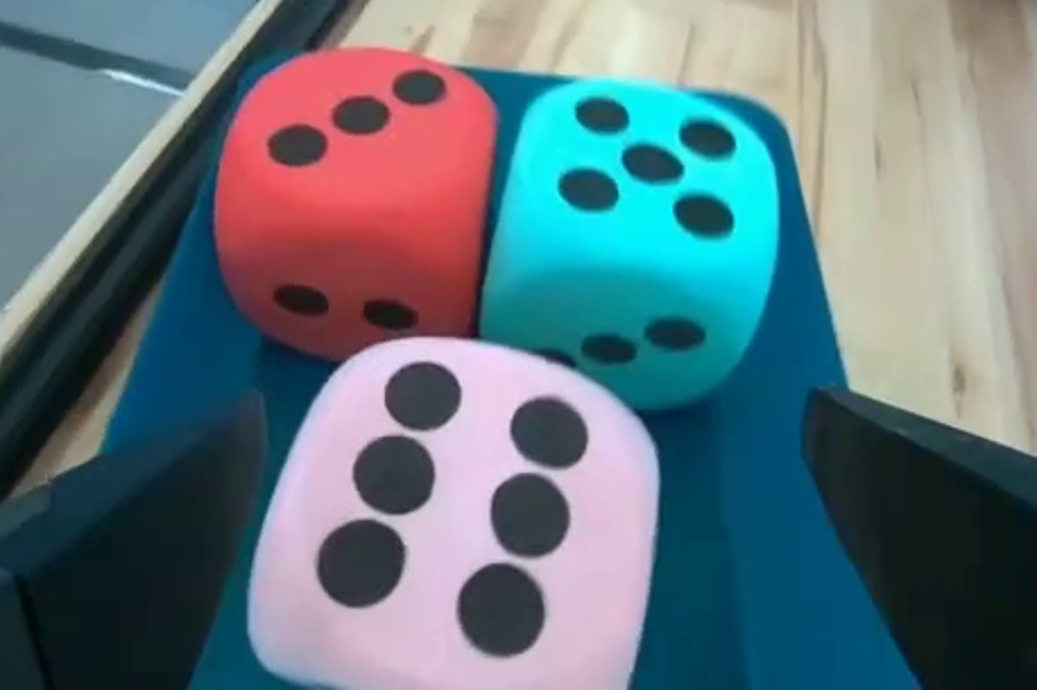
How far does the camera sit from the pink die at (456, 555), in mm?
147
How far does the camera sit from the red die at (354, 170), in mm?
204
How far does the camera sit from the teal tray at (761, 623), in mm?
215
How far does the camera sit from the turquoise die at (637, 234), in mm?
198
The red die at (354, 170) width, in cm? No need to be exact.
8
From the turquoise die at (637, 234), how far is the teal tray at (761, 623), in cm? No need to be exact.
12
